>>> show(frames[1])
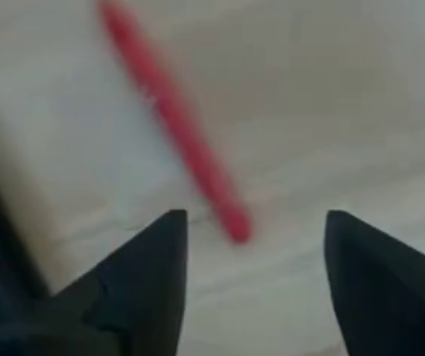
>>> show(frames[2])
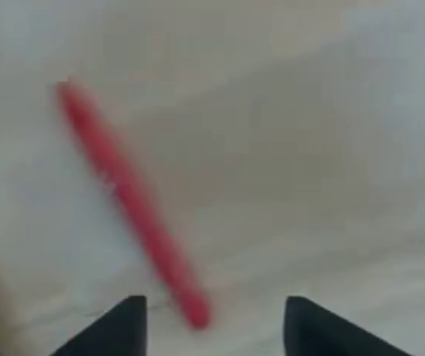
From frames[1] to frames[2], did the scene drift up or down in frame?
down
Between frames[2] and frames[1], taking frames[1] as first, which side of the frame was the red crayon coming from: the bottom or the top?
the top
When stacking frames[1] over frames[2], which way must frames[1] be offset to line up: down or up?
down
